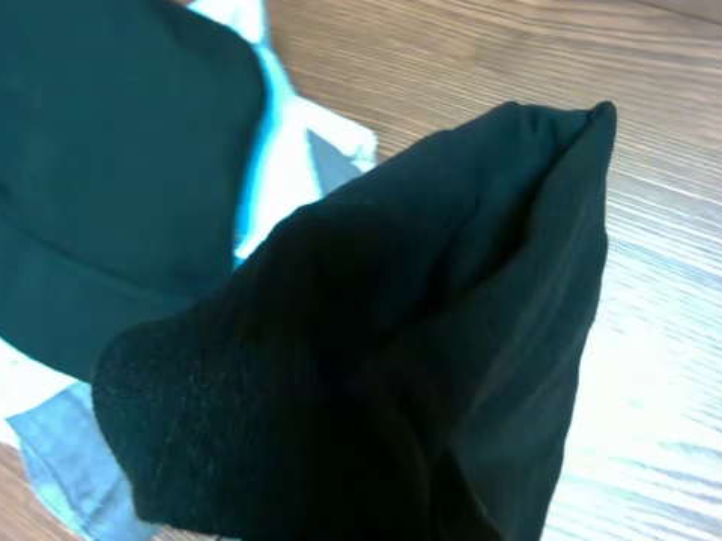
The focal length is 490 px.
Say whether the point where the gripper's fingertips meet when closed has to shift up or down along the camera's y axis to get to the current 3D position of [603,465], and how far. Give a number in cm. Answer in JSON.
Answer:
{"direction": "down", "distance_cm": 8.4}

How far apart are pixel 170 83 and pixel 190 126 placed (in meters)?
0.025

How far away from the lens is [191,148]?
0.782ft

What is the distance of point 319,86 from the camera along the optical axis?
1.213 feet

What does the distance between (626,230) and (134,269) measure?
0.290 m

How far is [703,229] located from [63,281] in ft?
1.204

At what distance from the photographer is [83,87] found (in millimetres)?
245

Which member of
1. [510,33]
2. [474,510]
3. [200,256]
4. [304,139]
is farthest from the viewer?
[510,33]

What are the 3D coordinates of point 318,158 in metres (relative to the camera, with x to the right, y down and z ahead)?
(-0.025, -0.065, 0.287)

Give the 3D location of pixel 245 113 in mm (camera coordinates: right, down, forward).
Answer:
(-56, -77, 242)

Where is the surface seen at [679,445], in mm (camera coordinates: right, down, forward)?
(190, 105, 281)

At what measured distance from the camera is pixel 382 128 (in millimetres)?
354

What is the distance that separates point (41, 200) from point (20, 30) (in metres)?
0.085

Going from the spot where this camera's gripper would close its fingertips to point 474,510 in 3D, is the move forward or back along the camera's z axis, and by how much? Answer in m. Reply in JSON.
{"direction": "back", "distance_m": 0.035}

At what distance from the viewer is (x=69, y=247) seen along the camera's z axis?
0.239 meters

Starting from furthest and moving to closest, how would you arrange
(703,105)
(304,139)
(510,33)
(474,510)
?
(510,33)
(703,105)
(304,139)
(474,510)

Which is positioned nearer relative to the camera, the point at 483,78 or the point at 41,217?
the point at 41,217

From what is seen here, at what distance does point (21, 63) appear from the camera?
24.7cm

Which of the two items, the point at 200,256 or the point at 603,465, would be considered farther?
the point at 603,465

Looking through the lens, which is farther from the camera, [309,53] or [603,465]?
[309,53]

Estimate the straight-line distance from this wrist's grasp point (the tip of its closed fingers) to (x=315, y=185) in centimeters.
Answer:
20.1

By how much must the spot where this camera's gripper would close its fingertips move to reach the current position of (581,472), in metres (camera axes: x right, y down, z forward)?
(0.131, 0.089, 0.195)

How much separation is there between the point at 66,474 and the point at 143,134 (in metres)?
0.186

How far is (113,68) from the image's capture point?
0.245 meters

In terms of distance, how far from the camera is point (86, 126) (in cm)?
24.4

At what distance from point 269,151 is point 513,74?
0.188 m

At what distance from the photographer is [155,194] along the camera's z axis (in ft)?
0.782
